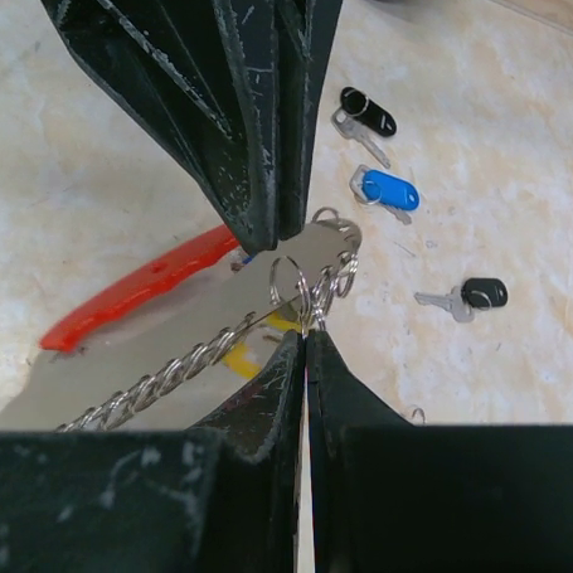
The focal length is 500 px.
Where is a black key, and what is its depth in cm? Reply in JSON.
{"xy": [354, 101], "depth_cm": 33.3}
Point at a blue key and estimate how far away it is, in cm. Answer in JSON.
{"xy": [382, 188], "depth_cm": 32.8}
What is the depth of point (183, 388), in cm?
24.0
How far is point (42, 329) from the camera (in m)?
0.214
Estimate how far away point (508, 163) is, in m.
0.418
